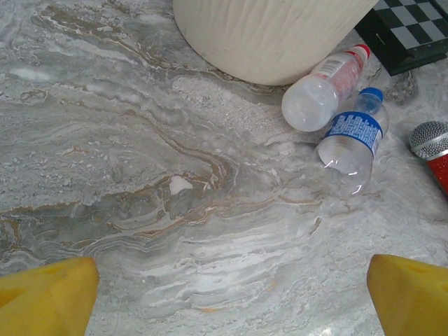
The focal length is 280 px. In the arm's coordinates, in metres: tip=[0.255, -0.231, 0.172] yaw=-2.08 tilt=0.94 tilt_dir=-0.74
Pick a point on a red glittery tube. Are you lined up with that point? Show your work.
Red glittery tube: pixel (431, 147)
Going straight down, the gripper lands at: (174, 290)
Offset right in the image: about 0.303 m
Offset up in the image: about 0.168 m
Image right, in the arm's axes = (cos(yaw), sin(yaw)) = (cos(-2.08), sin(-2.08)) = (-0.487, -0.873)
Image up, in the arm's axes = (-sin(yaw), cos(yaw)) = (0.873, -0.487)
Move = offset right * image right + offset up * image up = 0.303 * (-0.487, -0.873) + 0.168 * (0.873, -0.487) = (-0.001, -0.346) m
Target = tip + move = (0.255, -0.231) + (-0.001, -0.346) = (0.254, -0.577) m
Distance to move = sqrt((-0.001)^2 + (-0.346)^2) = 0.346 m
Lined up (within 0.02 m)? 0.346 >= 0.02, so no
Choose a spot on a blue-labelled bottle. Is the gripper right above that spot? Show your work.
Blue-labelled bottle: pixel (352, 136)
Going straight down, the gripper lands at: (174, 290)
Offset right in the image: about 0.158 m
Offset up in the image: about 0.142 m
Image right, in the arm's axes = (cos(yaw), sin(yaw)) = (cos(-2.08), sin(-2.08)) = (-0.487, -0.873)
Image up, in the arm's axes = (-sin(yaw), cos(yaw)) = (0.873, -0.487)
Move = offset right * image right + offset up * image up = 0.158 * (-0.487, -0.873) + 0.142 * (0.873, -0.487) = (0.047, -0.207) m
Target = tip + move = (0.255, -0.231) + (0.047, -0.207) = (0.302, -0.438) m
Distance to move = sqrt(0.047^2 + (-0.207)^2) = 0.212 m
Lined up (within 0.02 m)? 0.212 >= 0.02, so no
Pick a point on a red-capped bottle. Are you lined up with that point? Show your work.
Red-capped bottle: pixel (323, 90)
Going straight down, the gripper lands at: (174, 290)
Offset right in the image: about 0.128 m
Offset up in the image: about 0.189 m
Image right, in the arm's axes = (cos(yaw), sin(yaw)) = (cos(-2.08), sin(-2.08)) = (-0.487, -0.873)
Image up, in the arm's axes = (-sin(yaw), cos(yaw)) = (0.873, -0.487)
Move = offset right * image right + offset up * image up = 0.128 * (-0.487, -0.873) + 0.189 * (0.873, -0.487) = (0.103, -0.204) m
Target = tip + move = (0.255, -0.231) + (0.103, -0.204) = (0.358, -0.435) m
Distance to move = sqrt(0.103^2 + (-0.204)^2) = 0.229 m
Lined up (within 0.02 m)? 0.229 >= 0.02, so no
